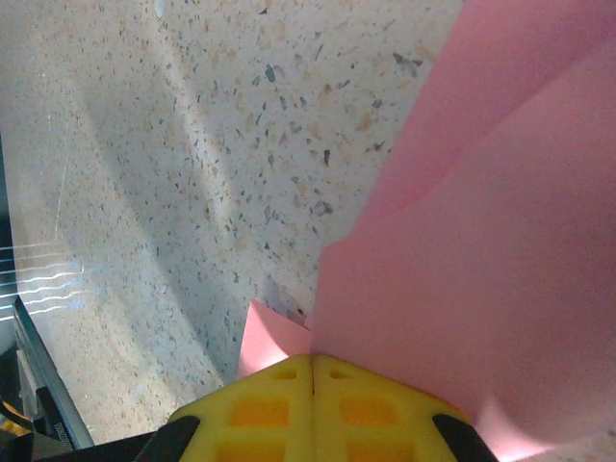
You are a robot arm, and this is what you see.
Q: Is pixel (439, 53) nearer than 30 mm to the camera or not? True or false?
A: false
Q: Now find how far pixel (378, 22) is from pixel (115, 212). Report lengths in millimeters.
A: About 170 mm apart.
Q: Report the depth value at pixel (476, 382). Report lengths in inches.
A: Approximately 2.6 in.
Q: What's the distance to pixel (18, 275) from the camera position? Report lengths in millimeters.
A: Close to 494 mm.
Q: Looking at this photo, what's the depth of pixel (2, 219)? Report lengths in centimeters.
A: About 52.9 cm.
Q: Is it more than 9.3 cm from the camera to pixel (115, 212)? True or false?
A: true
